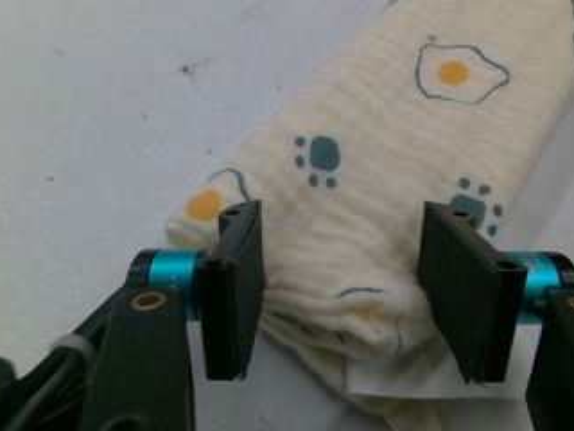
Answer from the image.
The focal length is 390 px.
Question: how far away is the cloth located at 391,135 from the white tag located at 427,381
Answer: About 6.7 cm.

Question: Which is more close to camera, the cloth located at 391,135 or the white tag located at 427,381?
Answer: The white tag, it seems.

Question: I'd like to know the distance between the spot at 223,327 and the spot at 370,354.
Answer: About 3.4 cm apart.

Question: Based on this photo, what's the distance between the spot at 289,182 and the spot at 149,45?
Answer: Roughly 11.0 cm in a straight line.

